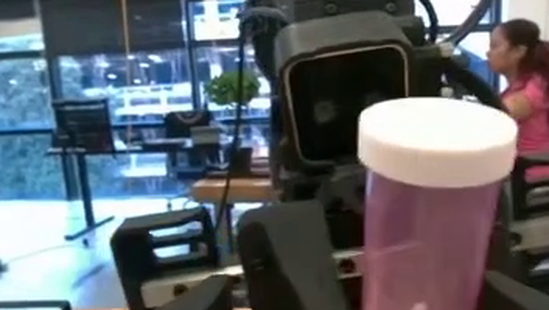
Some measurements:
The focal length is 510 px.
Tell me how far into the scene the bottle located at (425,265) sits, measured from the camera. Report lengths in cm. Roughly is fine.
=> Somewhere near 9 centimetres.
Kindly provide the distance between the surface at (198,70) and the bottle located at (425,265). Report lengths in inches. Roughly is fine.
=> 182 inches or so.
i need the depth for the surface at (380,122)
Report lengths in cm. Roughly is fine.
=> About 9 centimetres from the camera.
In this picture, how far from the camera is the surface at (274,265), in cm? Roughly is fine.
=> 16 centimetres from the camera.
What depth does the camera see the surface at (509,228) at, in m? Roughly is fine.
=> The surface at (509,228) sits about 0.16 metres away.
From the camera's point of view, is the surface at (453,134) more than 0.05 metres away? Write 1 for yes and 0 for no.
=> 1
